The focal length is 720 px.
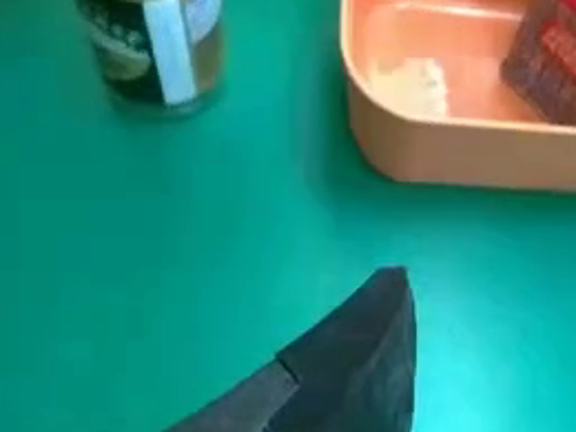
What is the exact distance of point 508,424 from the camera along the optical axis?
11.86 inches

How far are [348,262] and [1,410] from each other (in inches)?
5.79

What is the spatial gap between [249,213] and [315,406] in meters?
0.28

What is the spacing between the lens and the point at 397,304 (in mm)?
91

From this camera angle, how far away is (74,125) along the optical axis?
36.4 centimetres

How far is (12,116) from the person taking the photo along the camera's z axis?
366mm

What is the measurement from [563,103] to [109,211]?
0.23m

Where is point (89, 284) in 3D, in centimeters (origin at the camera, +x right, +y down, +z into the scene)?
(-8.0, 2.8, 33.0)

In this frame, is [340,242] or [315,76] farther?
[315,76]

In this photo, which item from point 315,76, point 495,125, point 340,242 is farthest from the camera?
point 315,76

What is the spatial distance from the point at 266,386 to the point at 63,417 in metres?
0.26

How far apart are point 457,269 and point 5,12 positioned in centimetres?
25.9

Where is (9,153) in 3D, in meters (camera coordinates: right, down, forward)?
(-0.121, -0.029, 0.357)

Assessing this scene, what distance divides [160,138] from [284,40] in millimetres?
84

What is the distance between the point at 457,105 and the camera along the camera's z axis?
36.9 cm

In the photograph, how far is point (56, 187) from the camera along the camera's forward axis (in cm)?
35.0

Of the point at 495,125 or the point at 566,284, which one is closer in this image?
the point at 495,125

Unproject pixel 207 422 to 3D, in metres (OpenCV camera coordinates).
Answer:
(-0.006, 0.018, 0.066)

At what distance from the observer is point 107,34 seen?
309mm

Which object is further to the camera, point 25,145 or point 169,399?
point 25,145

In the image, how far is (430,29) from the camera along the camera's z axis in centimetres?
38.8

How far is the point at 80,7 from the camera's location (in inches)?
12.02

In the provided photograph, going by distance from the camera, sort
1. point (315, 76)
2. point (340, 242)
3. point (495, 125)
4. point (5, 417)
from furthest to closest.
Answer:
1. point (315, 76)
2. point (340, 242)
3. point (5, 417)
4. point (495, 125)
